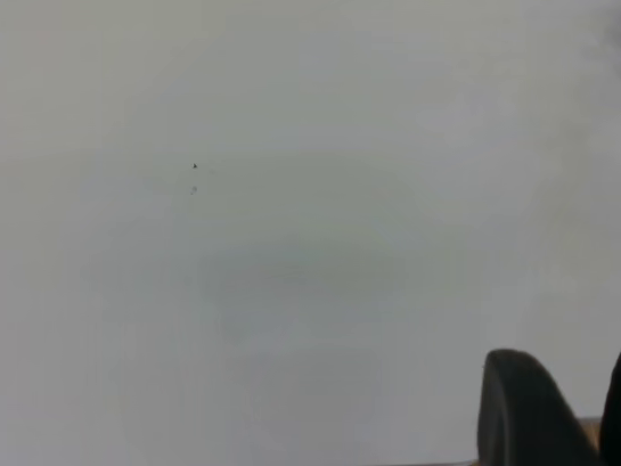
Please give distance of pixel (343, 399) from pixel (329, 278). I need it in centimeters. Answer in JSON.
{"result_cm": 8.6}
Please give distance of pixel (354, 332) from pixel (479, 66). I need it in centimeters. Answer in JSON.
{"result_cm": 25.2}
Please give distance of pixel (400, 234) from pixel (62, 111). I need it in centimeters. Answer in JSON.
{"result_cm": 28.7}
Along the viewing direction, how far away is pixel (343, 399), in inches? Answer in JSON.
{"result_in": 18.0}
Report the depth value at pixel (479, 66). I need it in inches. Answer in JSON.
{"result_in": 22.7}
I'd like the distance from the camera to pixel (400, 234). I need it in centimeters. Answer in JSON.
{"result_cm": 51.0}
